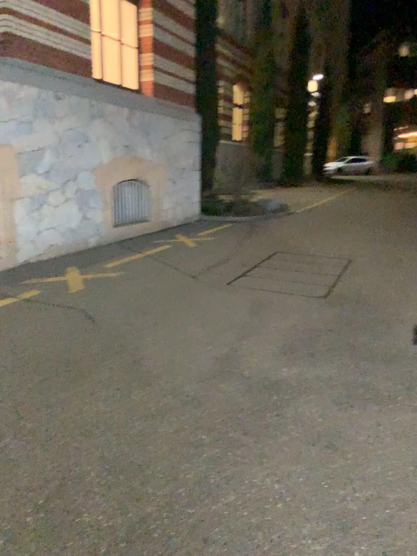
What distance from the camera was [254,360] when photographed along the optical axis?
3.46 metres

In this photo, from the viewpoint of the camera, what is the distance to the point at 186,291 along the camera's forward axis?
483 cm

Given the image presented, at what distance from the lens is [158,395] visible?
9.66ft

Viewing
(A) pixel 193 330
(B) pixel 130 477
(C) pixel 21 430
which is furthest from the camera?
(A) pixel 193 330

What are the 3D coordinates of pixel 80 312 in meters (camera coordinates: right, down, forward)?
(-1.18, 0.38, 4.28)

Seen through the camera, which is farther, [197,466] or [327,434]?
[327,434]

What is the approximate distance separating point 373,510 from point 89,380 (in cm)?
191

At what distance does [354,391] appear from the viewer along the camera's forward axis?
3.04m

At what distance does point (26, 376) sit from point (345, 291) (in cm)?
324

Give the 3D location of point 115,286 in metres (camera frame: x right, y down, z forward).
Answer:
(-0.99, 0.16, 4.93)

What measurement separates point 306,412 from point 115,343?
1.64 metres

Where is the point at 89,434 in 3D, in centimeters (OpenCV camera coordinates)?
(-65, 89, 253)

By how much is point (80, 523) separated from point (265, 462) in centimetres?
92

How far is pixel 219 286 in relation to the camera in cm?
497

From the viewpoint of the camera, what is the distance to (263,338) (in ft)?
12.6

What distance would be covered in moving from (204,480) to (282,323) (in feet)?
7.02

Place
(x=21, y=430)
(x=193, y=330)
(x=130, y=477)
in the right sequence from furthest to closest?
(x=193, y=330) → (x=21, y=430) → (x=130, y=477)

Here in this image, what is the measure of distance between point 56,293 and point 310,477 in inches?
133

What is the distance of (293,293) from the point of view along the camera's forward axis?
4836mm

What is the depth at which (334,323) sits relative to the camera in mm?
4164

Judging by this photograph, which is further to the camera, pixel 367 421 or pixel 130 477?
pixel 367 421

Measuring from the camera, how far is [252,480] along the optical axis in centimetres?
220
